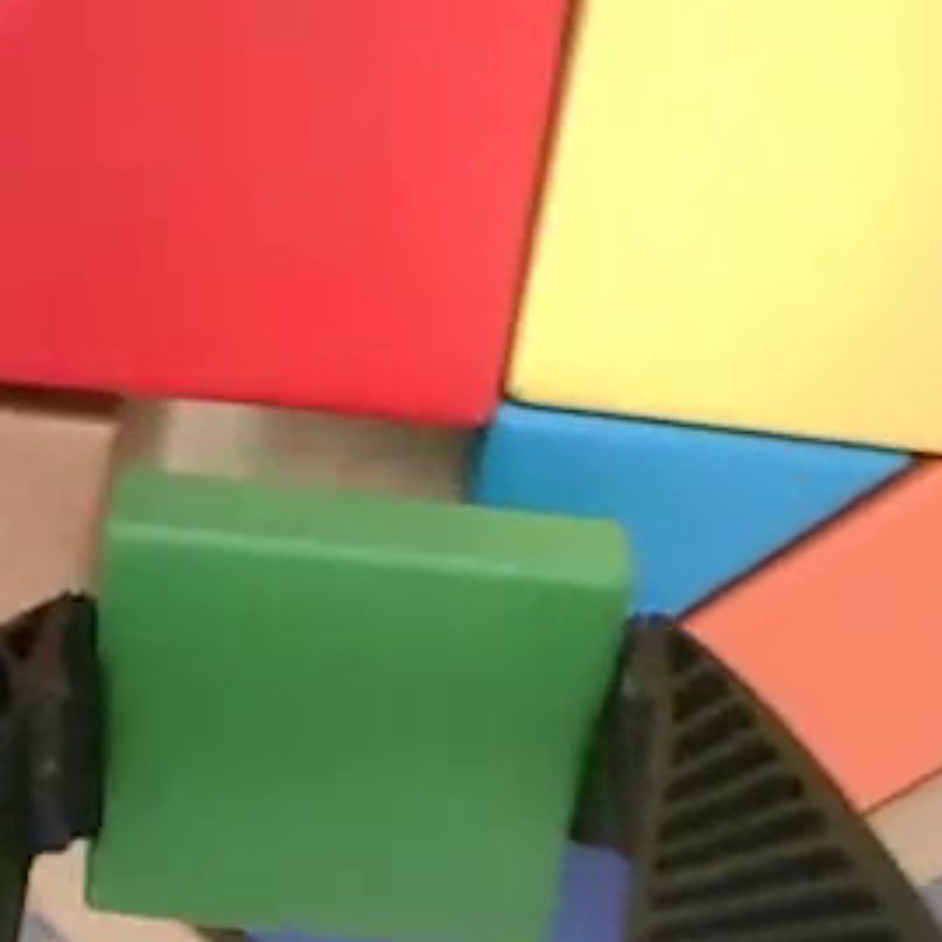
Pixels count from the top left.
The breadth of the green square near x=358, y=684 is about 37 millimetres.
